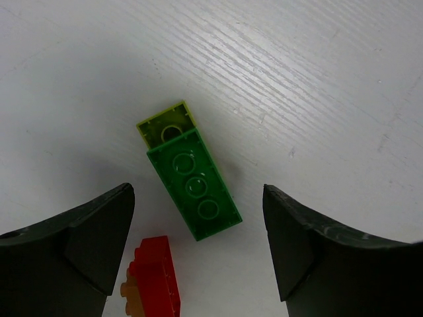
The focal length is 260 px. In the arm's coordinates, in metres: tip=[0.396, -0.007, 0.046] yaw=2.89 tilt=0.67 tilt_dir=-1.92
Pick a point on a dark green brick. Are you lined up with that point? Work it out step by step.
Dark green brick: at (194, 186)
Spot straight below the gripper: (197, 188)
Gap right in the picture ≈ -0.001 m
Gap up in the picture ≈ 0.002 m
Picture right, in the arm's axes = (cos(yaw), sin(yaw)) = (cos(2.89), sin(2.89)) = (-0.969, 0.249)
Picture up, in the arm's axes = (-sin(yaw), cos(yaw)) = (-0.249, -0.969)
Move = gap right × picture right + gap up × picture up = -0.001 × (-0.969, 0.249) + 0.002 × (-0.249, -0.969) = (0.000, -0.002) m
New position = tip + move = (0.396, -0.007) + (0.000, -0.002) = (0.396, -0.009) m
Distance to move = √(0.000² + (-0.002)²) = 0.002 m
Lined up (within 0.02 m)? 0.002 < 0.02, so yes
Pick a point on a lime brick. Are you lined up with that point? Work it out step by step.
Lime brick: at (166, 126)
Spot straight below the gripper: (197, 188)
Gap right in the picture ≈ -0.017 m
Gap up in the picture ≈ 0.036 m
Picture right, in the arm's axes = (cos(yaw), sin(yaw)) = (cos(2.89), sin(2.89)) = (-0.969, 0.249)
Picture up, in the arm's axes = (-sin(yaw), cos(yaw)) = (-0.249, -0.969)
Move = gap right × picture right + gap up × picture up = -0.017 × (-0.969, 0.249) + 0.036 × (-0.249, -0.969) = (0.008, -0.039) m
New position = tip + move = (0.396, -0.007) + (0.008, -0.039) = (0.404, -0.046) m
Distance to move = √(0.008² + (-0.039)²) = 0.040 m
Lined up (within 0.02 m)? 0.040 ≥ 0.02, so no
